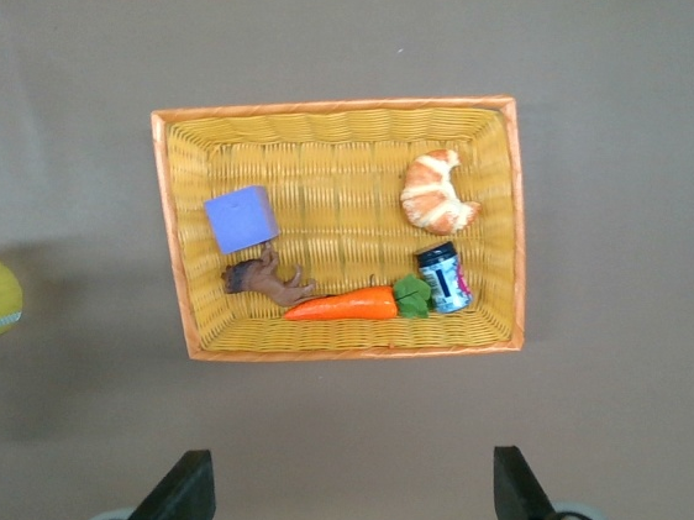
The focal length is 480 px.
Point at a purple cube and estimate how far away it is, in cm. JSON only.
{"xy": [242, 220], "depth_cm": 52.3}
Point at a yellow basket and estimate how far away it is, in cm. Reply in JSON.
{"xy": [330, 161], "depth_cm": 57.2}
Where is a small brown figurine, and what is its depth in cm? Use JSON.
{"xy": [251, 276], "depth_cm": 56.4}
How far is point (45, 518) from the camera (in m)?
0.647
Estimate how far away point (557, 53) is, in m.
0.558
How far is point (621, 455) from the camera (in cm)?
63.7
